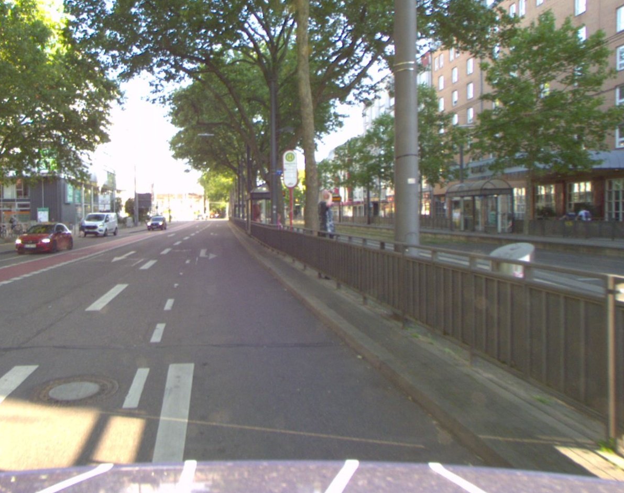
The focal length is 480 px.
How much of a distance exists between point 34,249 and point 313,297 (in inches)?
637

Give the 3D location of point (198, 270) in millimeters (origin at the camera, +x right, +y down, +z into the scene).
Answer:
(-3424, 713, 13878)

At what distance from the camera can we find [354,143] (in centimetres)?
6021

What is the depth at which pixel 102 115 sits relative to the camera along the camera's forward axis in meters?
34.8

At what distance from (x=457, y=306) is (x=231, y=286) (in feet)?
22.5

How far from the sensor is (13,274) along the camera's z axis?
12700mm

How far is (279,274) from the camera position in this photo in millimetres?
11654

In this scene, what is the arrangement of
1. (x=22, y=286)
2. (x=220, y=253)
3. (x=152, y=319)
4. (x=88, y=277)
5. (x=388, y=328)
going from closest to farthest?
(x=388, y=328) < (x=152, y=319) < (x=22, y=286) < (x=88, y=277) < (x=220, y=253)

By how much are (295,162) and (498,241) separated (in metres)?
12.4

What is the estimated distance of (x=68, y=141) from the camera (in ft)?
94.0

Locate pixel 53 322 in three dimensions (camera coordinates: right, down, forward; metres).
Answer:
(-4.12, 1.25, 6.93)

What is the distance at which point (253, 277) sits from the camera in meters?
12.3

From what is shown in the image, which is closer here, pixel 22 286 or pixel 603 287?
pixel 22 286

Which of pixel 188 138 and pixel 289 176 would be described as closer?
pixel 289 176

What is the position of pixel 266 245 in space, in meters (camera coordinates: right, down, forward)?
(-1.94, -0.04, 19.01)

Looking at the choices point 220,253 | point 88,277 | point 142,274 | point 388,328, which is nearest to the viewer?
point 388,328

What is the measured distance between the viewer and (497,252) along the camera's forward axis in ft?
71.4

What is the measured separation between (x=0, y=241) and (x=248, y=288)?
74.3 feet

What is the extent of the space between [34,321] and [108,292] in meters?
2.80

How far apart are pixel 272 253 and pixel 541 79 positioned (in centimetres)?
2014

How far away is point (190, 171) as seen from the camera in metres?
42.8

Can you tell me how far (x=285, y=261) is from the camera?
46.4ft

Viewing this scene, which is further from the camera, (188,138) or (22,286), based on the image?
(188,138)
